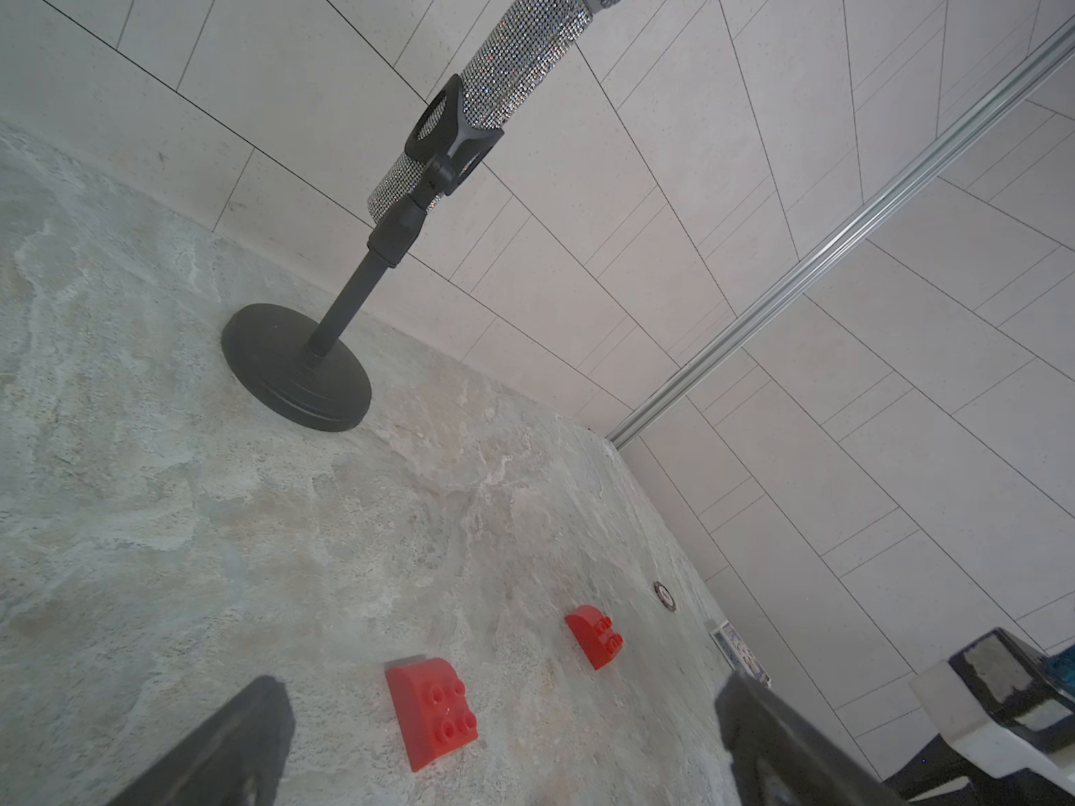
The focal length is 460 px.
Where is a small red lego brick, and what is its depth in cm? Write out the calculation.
Position in the image: (438, 721)
Endpoints: (399, 721), (465, 702)
Apparent size = sqrt((465 - 399)^2 + (721 - 702)^2) = 69 px
True size ≈ 3.3 cm
Distance from the camera = focal length * true size / apparent size = 460 * 3.3 / 69 = 22.0 cm
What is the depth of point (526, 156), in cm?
47.1
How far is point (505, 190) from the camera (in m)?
0.49
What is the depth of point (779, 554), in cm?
73.8
